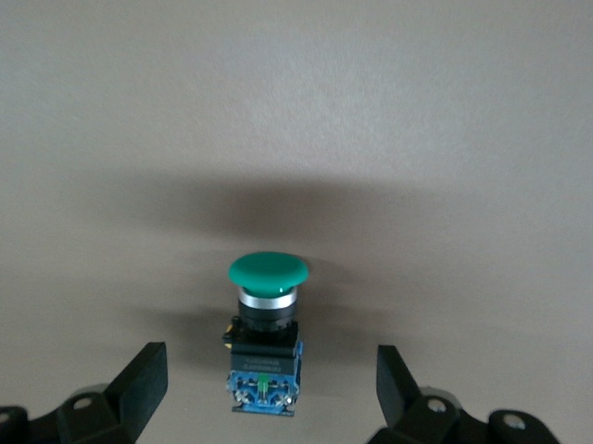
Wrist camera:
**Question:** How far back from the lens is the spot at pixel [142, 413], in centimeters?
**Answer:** 12.5 cm

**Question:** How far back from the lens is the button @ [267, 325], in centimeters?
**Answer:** 17.3 cm

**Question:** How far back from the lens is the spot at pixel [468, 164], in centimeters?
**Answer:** 18.0 cm

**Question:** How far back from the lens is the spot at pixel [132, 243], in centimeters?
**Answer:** 19.6 cm

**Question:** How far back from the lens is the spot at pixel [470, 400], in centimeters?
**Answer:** 20.5 cm

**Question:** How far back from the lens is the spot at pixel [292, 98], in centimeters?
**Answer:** 17.8 cm

